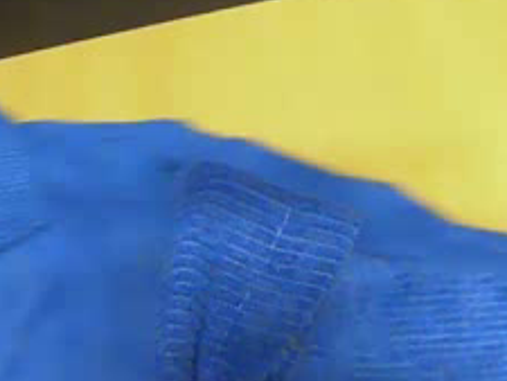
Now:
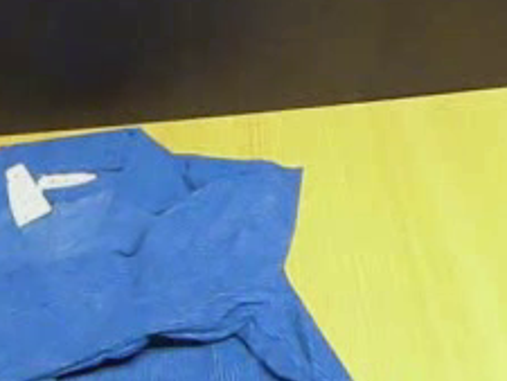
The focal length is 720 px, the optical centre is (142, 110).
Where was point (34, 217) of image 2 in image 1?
out of view
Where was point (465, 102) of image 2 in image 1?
out of view
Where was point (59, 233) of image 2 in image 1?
out of view
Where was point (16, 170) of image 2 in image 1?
out of view
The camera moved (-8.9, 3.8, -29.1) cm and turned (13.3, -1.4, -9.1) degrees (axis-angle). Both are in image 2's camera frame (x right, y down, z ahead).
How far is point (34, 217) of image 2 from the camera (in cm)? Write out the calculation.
In image 1: out of view, so can't triangulate
Estimated depth ~ 61.5 cm
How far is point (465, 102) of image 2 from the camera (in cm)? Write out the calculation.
In image 1: out of view, so can't triangulate
Estimated depth ~ 67.0 cm
